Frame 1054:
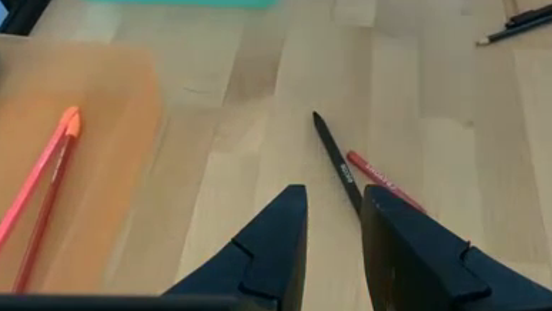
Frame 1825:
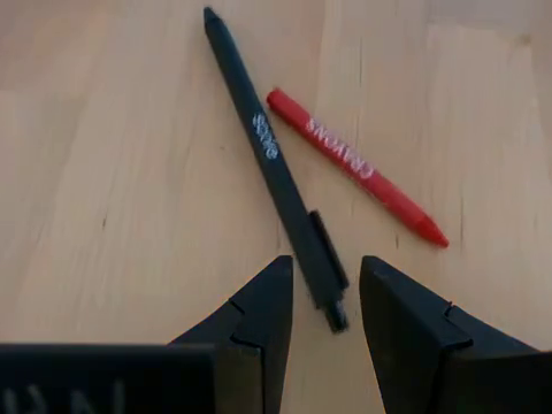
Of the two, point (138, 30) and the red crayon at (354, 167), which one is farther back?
point (138, 30)
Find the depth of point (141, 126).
About 152 millimetres from the camera.
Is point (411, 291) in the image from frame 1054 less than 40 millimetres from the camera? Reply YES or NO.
NO
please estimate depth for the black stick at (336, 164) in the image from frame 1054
Close to 399 millimetres.
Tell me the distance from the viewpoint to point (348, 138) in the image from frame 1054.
Approximately 418 millimetres.
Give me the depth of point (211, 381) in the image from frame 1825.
Approximately 36 millimetres.
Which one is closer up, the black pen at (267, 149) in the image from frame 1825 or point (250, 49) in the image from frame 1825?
That would be the black pen at (267, 149) in the image from frame 1825.
